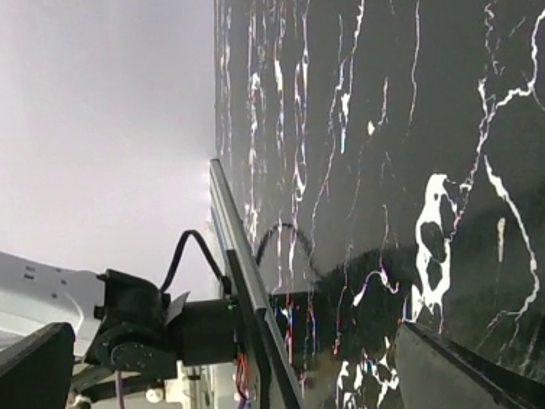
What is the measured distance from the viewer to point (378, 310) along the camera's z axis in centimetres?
22.6

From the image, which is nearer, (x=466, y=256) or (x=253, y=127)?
(x=466, y=256)

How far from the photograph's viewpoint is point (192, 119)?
753mm

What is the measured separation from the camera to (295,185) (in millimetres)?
346

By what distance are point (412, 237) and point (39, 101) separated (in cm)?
62.9

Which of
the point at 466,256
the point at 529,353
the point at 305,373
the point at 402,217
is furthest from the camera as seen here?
the point at 305,373

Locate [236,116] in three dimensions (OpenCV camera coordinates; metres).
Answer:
(-0.035, -0.084, 0.553)

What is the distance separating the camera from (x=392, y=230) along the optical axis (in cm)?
20.9

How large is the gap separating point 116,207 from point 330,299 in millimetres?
565

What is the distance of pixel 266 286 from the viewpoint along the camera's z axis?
1.496 feet

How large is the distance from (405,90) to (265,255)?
27.6cm

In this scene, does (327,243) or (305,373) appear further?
(305,373)

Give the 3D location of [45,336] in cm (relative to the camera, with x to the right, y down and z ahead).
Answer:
(-5.2, 3.0, 12.5)

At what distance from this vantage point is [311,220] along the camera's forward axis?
0.313m

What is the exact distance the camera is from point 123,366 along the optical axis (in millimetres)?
492

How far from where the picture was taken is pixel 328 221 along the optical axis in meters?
0.284

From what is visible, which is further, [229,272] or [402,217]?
[229,272]

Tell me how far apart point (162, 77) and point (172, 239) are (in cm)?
24.0

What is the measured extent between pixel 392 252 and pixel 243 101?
0.319 metres

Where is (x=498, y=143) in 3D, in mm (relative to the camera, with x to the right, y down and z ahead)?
(56, -15, 145)

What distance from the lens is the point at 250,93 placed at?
1.536 feet

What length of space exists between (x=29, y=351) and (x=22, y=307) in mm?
377

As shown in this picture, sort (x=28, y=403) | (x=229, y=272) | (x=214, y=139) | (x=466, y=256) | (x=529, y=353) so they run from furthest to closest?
(x=214, y=139) > (x=229, y=272) > (x=466, y=256) > (x=529, y=353) > (x=28, y=403)
